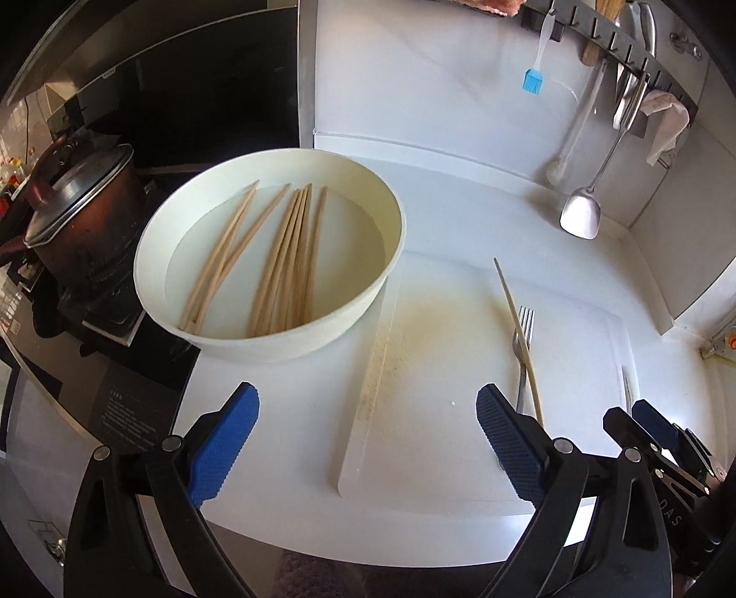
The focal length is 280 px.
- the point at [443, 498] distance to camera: 19.1 cm
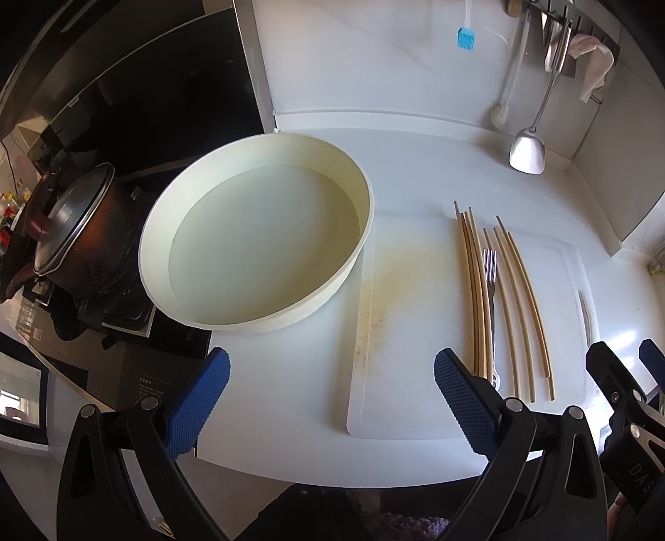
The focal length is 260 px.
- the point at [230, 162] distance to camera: 34.7 cm
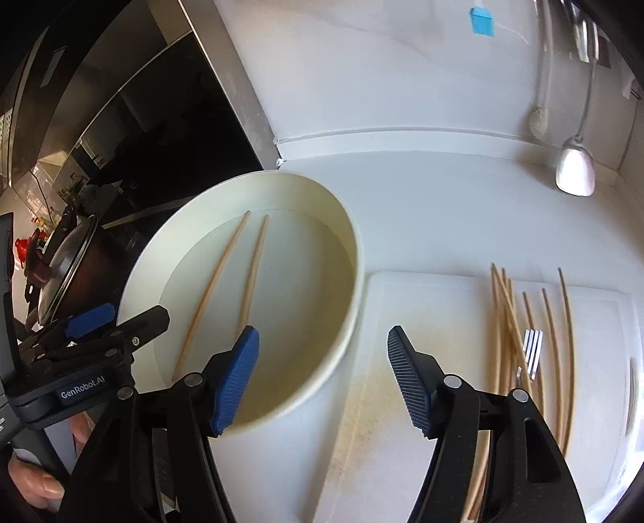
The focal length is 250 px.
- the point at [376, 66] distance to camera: 25.7 cm
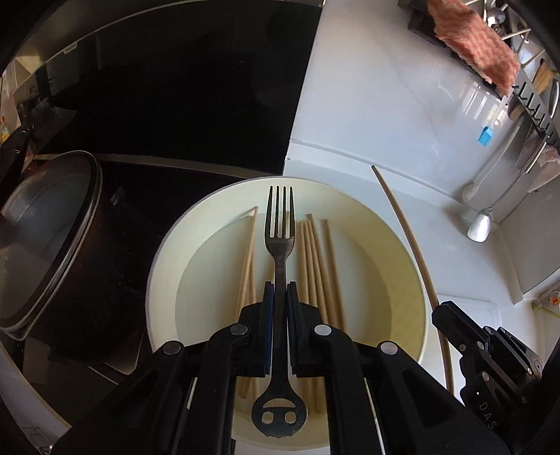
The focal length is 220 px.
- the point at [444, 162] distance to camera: 35.7 cm
